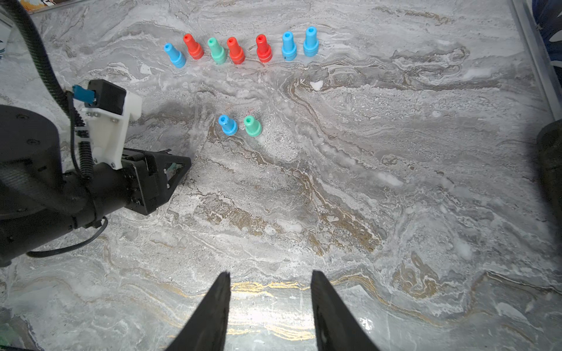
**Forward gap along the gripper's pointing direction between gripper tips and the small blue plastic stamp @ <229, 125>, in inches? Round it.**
10 in

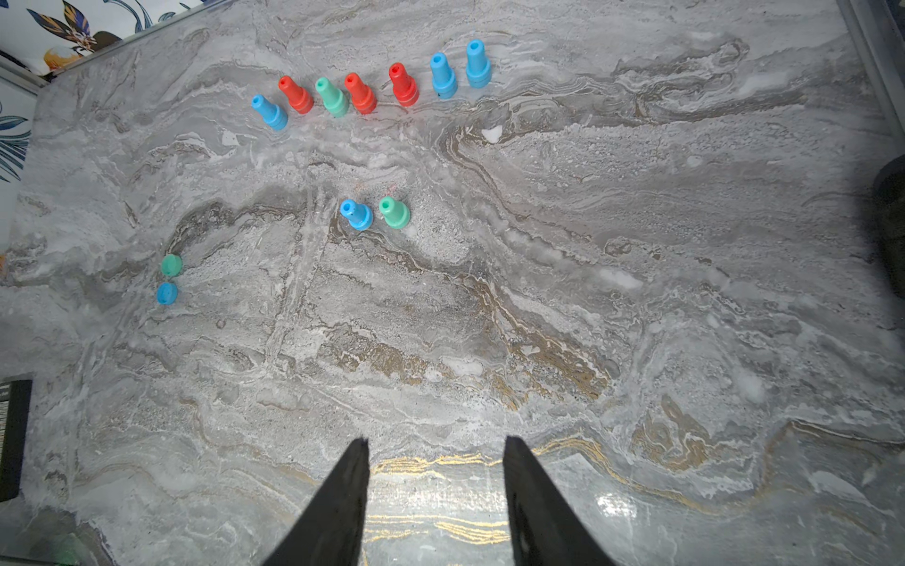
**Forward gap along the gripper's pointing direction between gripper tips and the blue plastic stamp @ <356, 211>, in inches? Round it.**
10 in

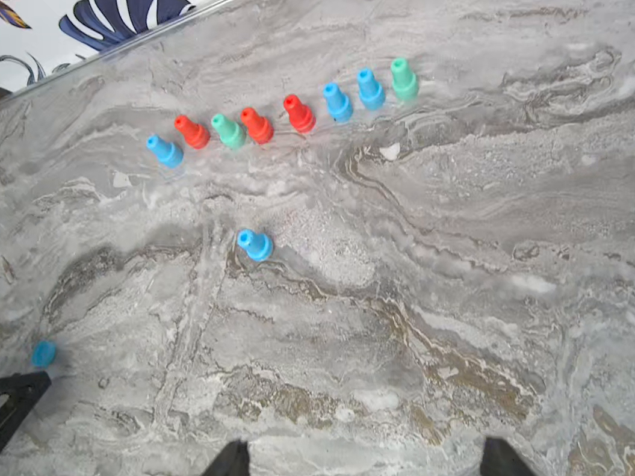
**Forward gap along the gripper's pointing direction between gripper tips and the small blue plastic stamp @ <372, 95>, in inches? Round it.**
15 in

